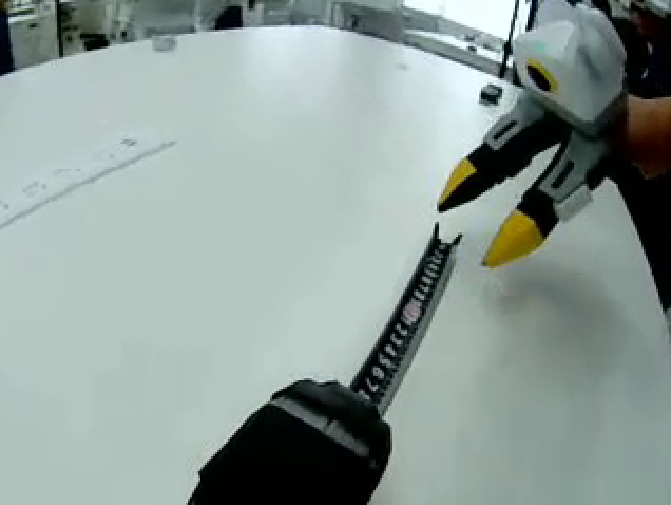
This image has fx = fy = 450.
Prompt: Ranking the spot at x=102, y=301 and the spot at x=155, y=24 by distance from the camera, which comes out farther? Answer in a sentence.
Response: Between the spot at x=102, y=301 and the spot at x=155, y=24, the more distant from the lens is the spot at x=155, y=24.

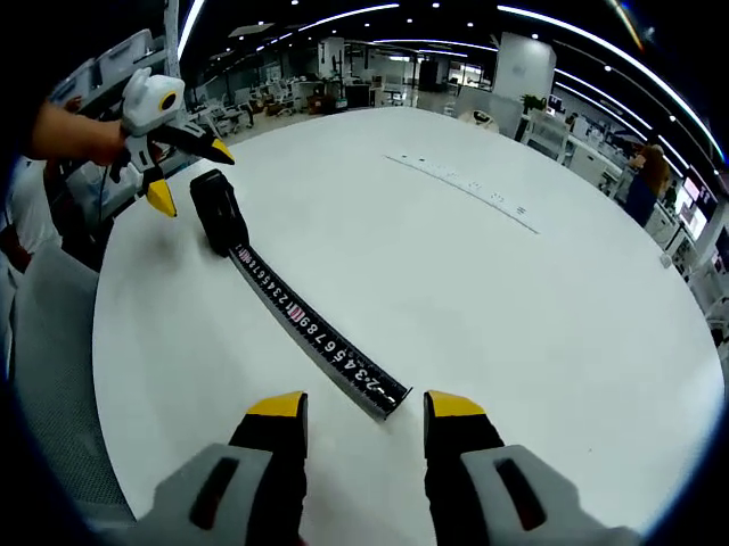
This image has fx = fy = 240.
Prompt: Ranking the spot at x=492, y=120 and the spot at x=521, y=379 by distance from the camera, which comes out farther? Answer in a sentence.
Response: Between the spot at x=492, y=120 and the spot at x=521, y=379, the more distant from the lens is the spot at x=492, y=120.

